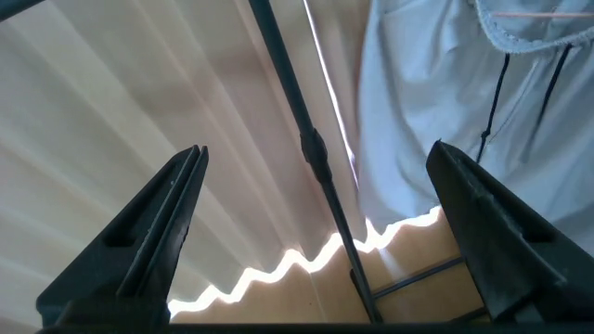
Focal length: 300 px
The spot at (x=273, y=148) sits 79.1 cm from the camera.
From the viewpoint of this photo, the spot at (x=52, y=244) is 79.1 cm away.
The camera's distance to the spot at (x=477, y=109) comes out to 49.3 cm.
The camera's distance to the spot at (x=222, y=308) is greater than its distance to the spot at (x=587, y=163) by 74.4 cm.
Of the spot at (x=530, y=13) and the spot at (x=470, y=196), the lower depth value goes to the spot at (x=470, y=196).
